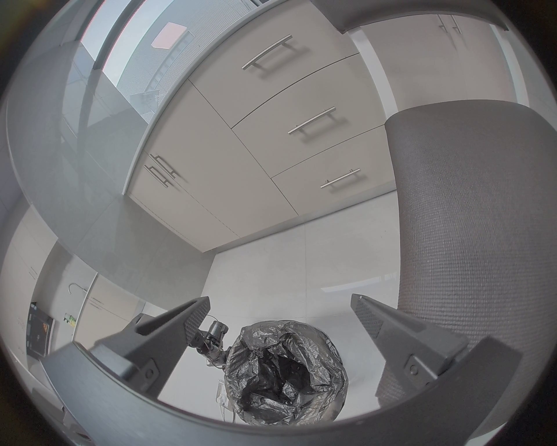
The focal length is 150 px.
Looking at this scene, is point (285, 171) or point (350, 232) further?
point (350, 232)

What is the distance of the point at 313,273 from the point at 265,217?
334 millimetres

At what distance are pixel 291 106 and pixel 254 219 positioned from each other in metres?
0.501

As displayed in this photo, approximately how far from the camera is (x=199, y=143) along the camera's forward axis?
0.456m

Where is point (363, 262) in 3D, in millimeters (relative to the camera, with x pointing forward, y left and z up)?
(486, -306, -141)

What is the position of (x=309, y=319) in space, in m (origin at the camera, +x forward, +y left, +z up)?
(0.468, -0.110, -0.336)

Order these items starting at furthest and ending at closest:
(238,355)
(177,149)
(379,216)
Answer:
(379,216) → (177,149) → (238,355)

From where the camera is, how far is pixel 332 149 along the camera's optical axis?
439 millimetres

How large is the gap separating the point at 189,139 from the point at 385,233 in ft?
2.628

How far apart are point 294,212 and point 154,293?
89.4cm

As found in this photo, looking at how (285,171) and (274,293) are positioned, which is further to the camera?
(274,293)

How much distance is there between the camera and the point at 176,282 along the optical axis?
79.4cm

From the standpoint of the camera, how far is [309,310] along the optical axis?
1.604ft

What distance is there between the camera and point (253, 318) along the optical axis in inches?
23.24

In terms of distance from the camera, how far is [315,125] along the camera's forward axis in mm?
391

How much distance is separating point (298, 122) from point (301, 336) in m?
0.524

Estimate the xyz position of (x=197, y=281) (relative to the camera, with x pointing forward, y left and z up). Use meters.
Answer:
(0.924, 0.558, -0.397)

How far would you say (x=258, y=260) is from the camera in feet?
2.676

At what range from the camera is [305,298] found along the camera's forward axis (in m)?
0.531

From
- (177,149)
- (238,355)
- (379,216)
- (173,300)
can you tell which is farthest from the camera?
(173,300)

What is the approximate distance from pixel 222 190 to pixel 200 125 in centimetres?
27.6

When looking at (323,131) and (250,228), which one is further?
(250,228)

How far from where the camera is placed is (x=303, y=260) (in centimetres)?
64.8
